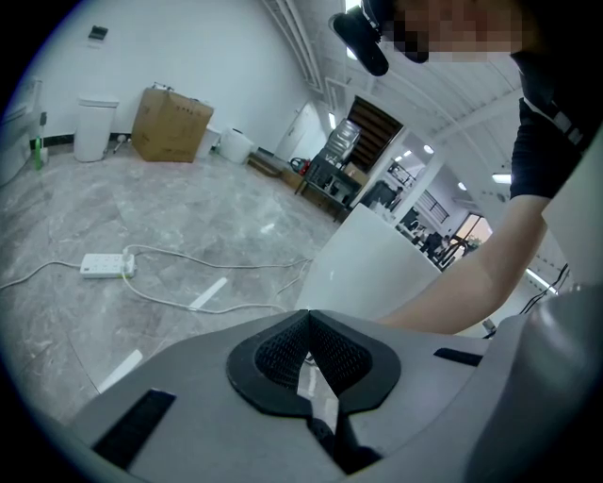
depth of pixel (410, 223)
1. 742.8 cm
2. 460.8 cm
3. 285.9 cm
3
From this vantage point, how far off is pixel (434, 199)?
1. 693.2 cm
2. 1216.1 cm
1
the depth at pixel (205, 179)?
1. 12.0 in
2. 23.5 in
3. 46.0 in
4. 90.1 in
3
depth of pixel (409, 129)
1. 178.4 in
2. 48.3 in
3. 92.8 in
3
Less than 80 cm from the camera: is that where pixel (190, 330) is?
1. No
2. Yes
2
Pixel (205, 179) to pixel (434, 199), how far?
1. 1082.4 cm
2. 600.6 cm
1
